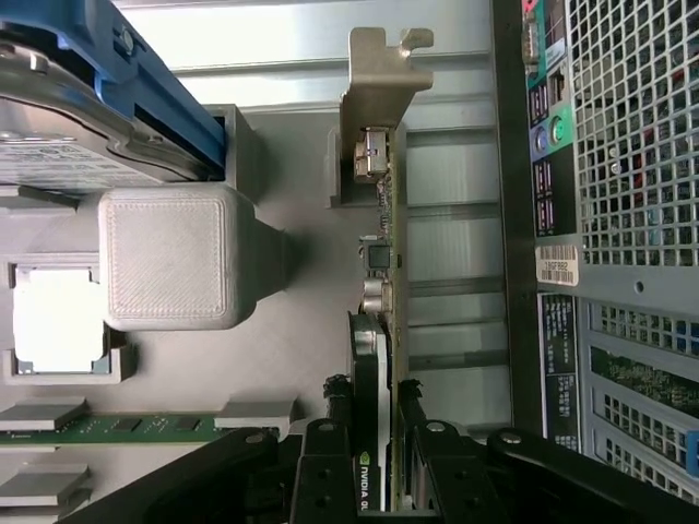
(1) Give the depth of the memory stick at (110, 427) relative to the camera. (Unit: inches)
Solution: 8.2 inches
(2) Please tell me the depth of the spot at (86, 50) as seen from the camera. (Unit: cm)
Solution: 8.1 centimeters
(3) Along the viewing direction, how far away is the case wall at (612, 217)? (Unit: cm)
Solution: 15.3 centimeters
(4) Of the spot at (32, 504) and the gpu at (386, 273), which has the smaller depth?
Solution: the gpu at (386, 273)
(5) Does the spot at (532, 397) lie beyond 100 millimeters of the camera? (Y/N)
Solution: Y
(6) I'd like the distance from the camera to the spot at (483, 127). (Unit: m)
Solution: 0.227 meters
